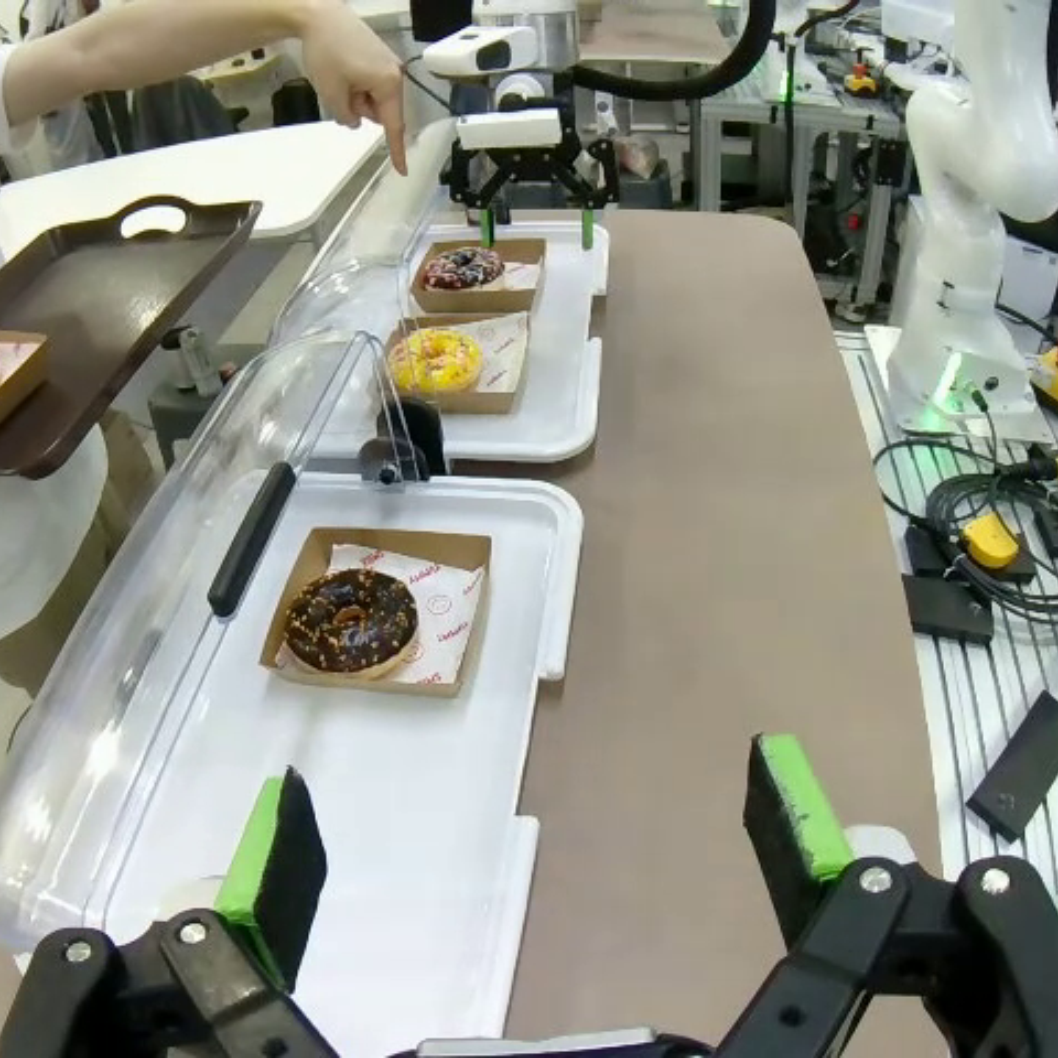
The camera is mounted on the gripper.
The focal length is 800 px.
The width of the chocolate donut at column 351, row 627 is 9.2 cm.
